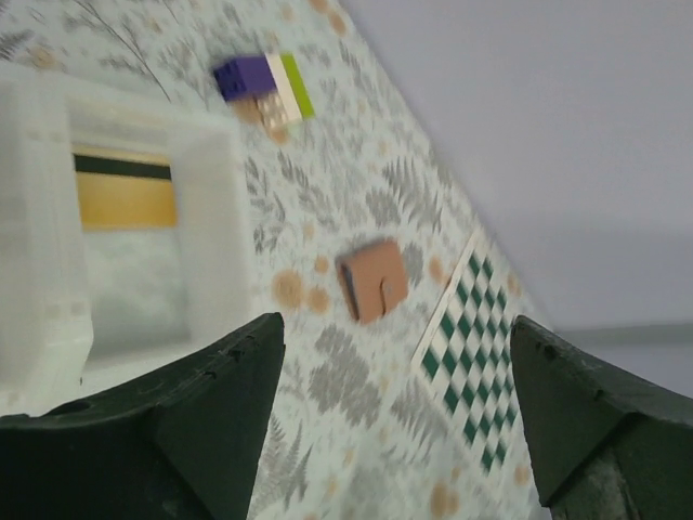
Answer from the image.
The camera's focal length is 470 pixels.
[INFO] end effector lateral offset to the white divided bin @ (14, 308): Left by 7.6 in.
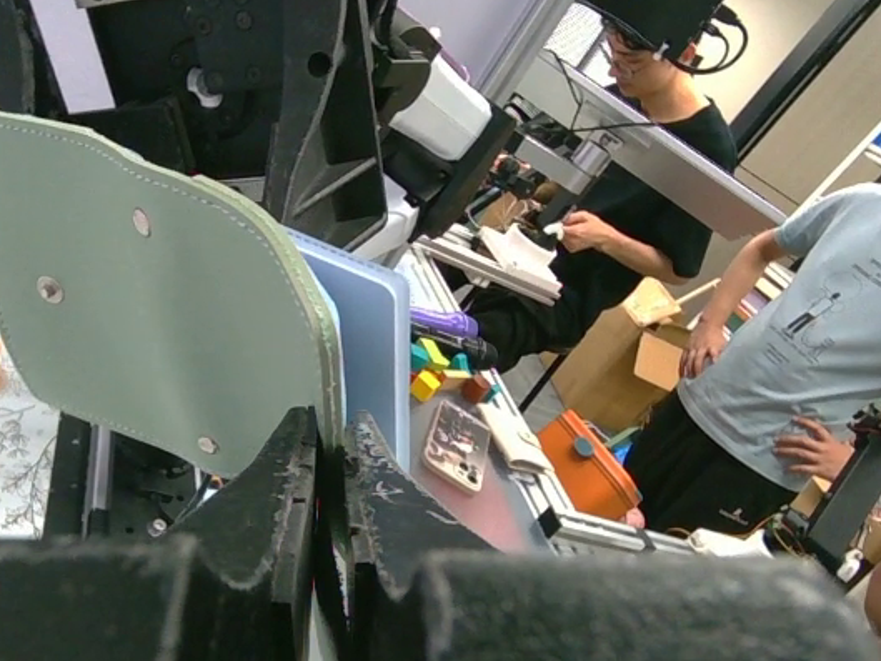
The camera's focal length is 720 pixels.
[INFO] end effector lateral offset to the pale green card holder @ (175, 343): Left by 1.3 in.
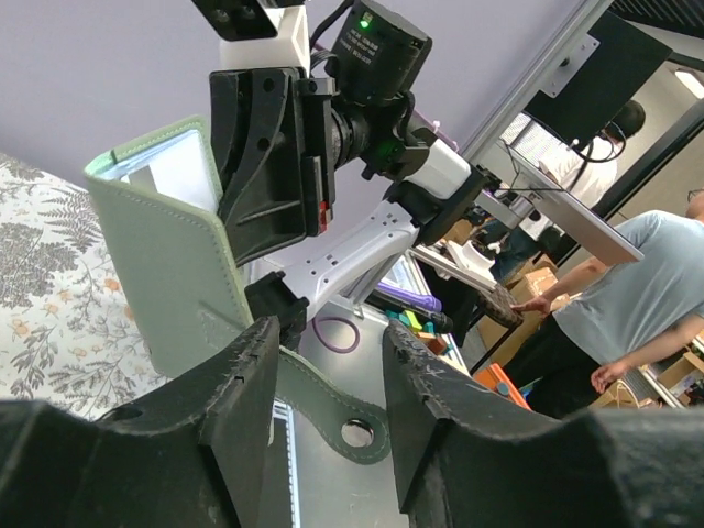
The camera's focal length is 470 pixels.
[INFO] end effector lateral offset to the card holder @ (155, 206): Left by 2.3 in.
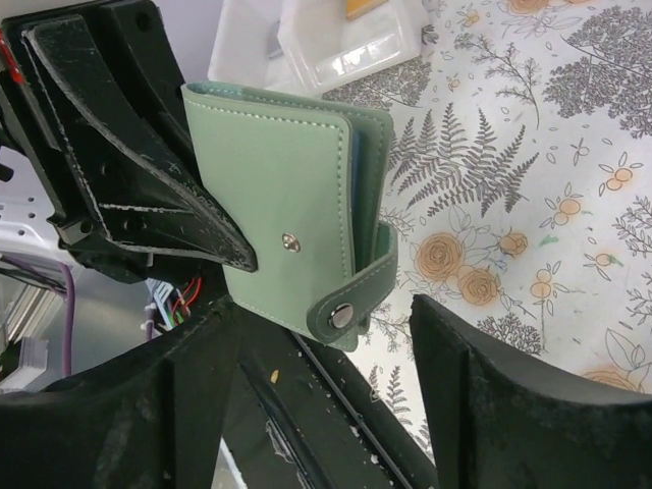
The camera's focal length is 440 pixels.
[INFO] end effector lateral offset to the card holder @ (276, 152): Left by 0.6 in.
